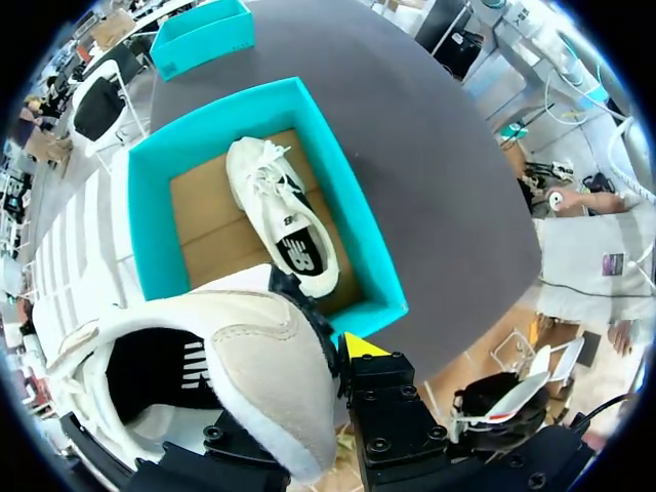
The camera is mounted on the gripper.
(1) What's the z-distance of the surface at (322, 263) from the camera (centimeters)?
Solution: 32.3 centimeters
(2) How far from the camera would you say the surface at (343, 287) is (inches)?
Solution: 14.4 inches
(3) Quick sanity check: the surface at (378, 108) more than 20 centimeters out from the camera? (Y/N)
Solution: Y
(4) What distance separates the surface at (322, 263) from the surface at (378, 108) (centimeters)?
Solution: 39.7 centimeters
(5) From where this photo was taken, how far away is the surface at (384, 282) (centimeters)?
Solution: 25.9 centimeters
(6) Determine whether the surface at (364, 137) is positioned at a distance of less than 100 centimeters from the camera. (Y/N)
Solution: Y
